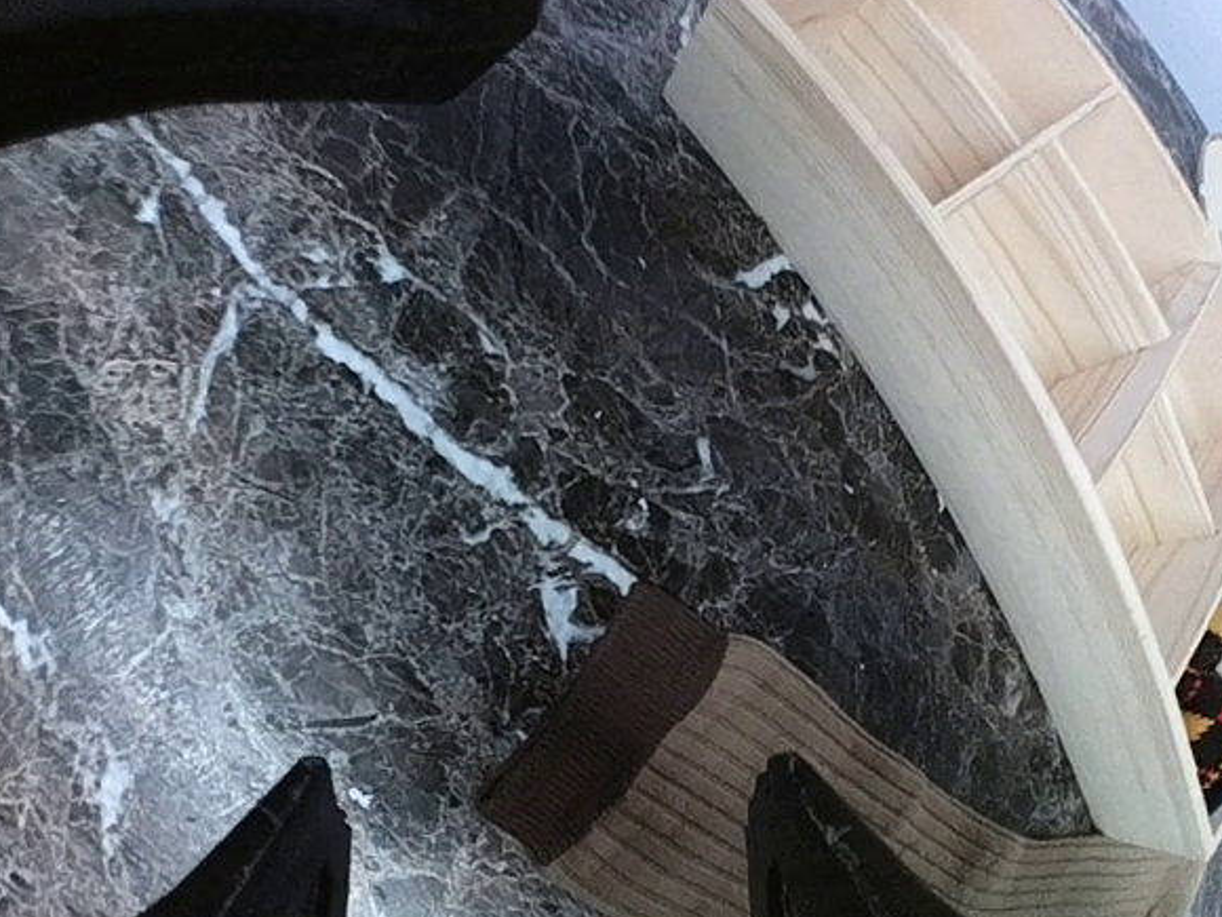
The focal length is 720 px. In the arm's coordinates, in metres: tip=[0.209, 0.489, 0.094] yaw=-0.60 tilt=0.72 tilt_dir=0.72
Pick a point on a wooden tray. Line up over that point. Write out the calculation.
Wooden tray: pixel (1083, 281)
Where the gripper would land: (483, 749)
Offset right in the picture ≈ 0.185 m
Offset up in the picture ≈ 0.126 m
Picture right, in the arm's axes = (cos(yaw), sin(yaw)) = (cos(-0.60), sin(-0.60)) = (0.825, -0.565)
Picture up, in the arm's axes = (-sin(yaw), cos(yaw)) = (0.565, 0.825)
Move = offset right * picture right + offset up * picture up = 0.185 * (0.825, -0.565) + 0.126 * (0.565, 0.825) = (0.224, -0.001) m
Goal = tip + move = (0.209, 0.489) + (0.224, -0.001) = (0.433, 0.488) m
Distance to move = sqrt(0.224^2 + (-0.001)^2) = 0.224 m
Already lined up (within 0.02 m)? 0.224 >= 0.02, so no
